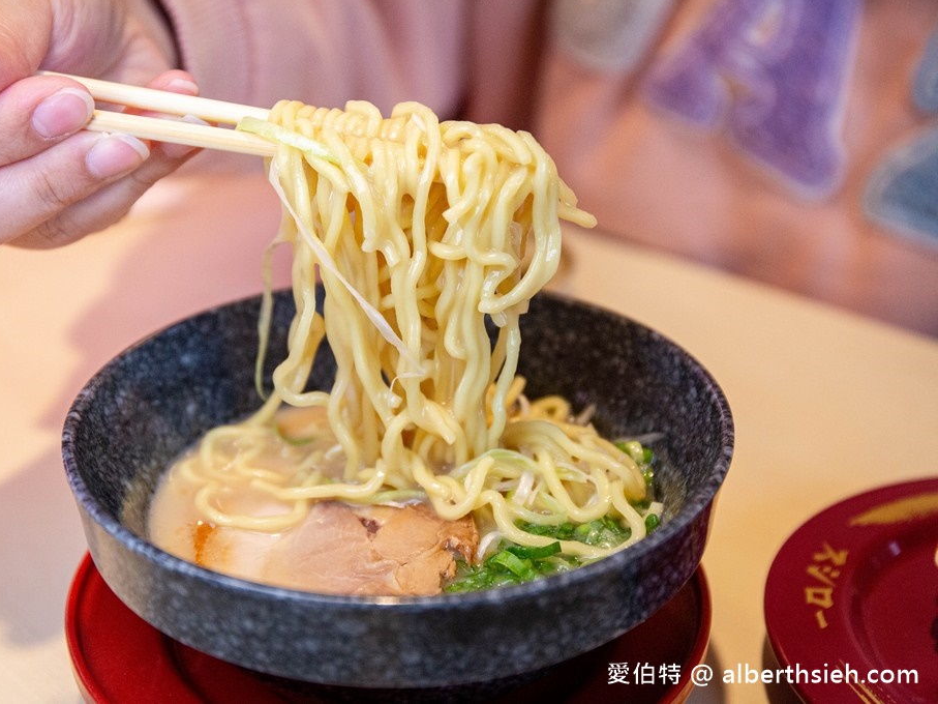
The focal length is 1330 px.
Query: what length is the bowl rim
Result: 144 millimeters
Query: Camera-wise, the pork chashu slice or the bowl rim, which is closer?
Result: the bowl rim
